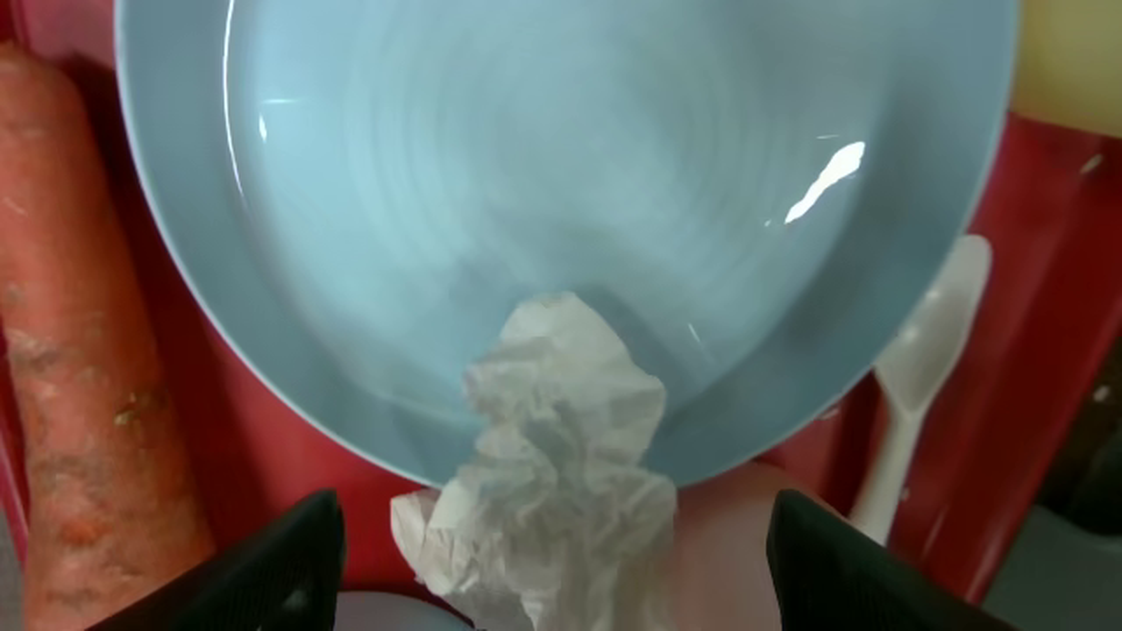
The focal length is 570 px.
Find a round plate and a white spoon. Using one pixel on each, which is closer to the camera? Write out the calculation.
Round plate: pixel (703, 160), depth ≈ 14.3 cm
White spoon: pixel (917, 360), depth ≈ 16.9 cm
Compare the depths: 14.3 < 16.9
Closer to the camera: round plate
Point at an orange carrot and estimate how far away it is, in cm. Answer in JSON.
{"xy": [118, 523], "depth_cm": 12.5}
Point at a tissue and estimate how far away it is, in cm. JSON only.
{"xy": [535, 544], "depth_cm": 13.7}
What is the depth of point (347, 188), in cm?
13.3
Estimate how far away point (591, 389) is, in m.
0.14
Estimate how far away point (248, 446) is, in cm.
15.4
